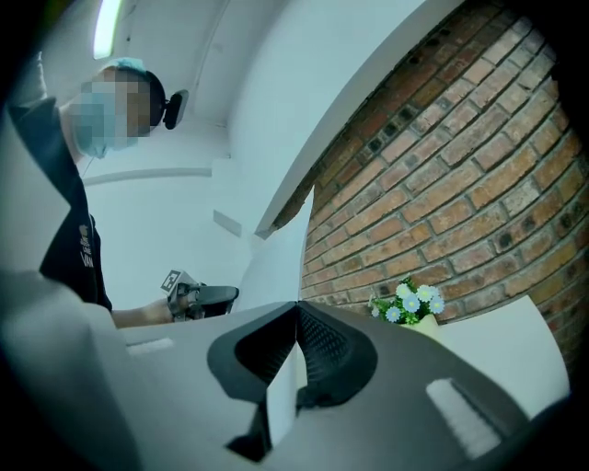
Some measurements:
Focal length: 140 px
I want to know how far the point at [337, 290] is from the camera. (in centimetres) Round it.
It's 55 cm away.

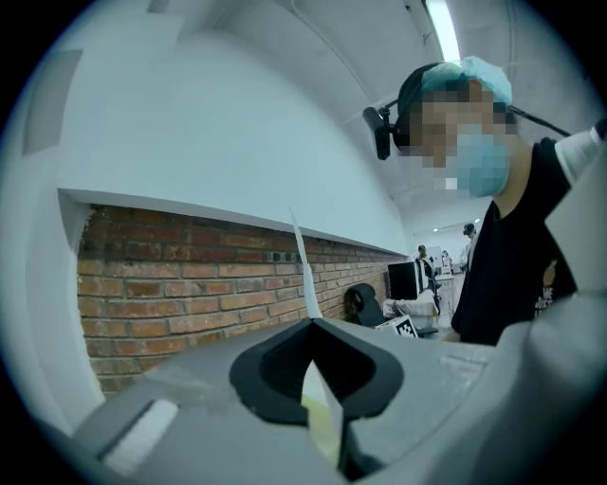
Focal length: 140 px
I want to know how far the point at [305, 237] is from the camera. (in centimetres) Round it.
It's 80 cm away.

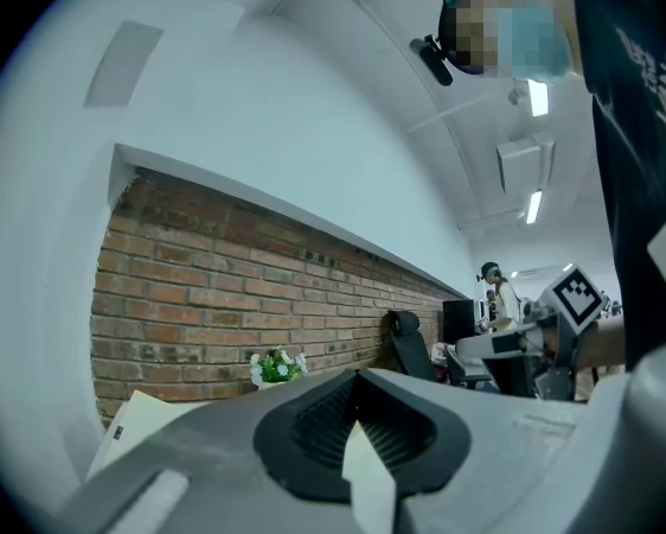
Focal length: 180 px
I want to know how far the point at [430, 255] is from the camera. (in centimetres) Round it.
It's 146 cm away.

